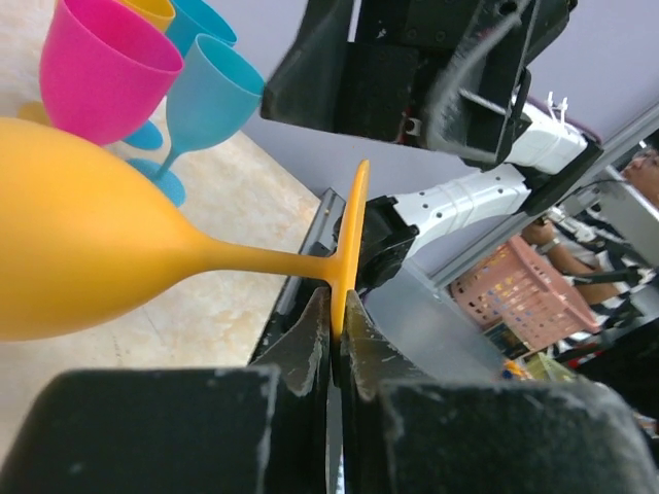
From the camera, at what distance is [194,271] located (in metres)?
0.14

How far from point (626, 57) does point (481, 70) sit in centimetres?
60.5

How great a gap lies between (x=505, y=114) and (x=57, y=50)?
10.79 inches

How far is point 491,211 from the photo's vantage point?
511mm

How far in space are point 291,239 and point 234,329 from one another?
0.21 m

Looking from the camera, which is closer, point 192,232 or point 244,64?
point 192,232

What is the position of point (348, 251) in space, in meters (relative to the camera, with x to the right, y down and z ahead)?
(0.004, 0.001, 0.130)

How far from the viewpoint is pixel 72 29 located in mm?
244

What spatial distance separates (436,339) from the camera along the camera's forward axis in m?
0.68

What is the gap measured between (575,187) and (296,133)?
18.86 inches

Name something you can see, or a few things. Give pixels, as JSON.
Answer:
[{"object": "orange plastic wine glass", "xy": [94, 258]}]

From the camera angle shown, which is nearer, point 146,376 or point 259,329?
point 146,376

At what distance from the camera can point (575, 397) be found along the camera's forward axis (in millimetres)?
33

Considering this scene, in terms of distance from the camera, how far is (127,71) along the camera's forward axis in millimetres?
258

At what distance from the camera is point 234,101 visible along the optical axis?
364mm

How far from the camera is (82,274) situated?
0.388ft

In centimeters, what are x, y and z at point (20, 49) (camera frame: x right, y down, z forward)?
(-35.0, -22.0, 44.4)
